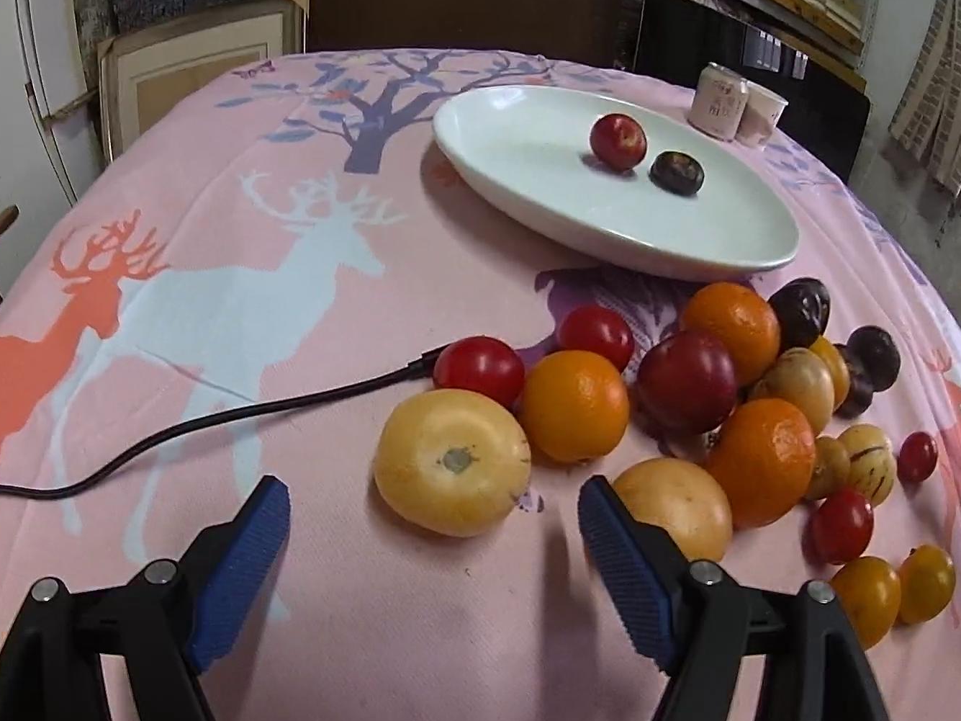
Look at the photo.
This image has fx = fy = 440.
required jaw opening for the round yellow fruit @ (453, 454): 4 centimeters
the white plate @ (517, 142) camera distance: 29 centimeters
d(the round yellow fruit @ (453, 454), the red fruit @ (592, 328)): 8 centimeters
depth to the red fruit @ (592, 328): 16 centimeters
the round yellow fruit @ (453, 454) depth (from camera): 11 centimeters
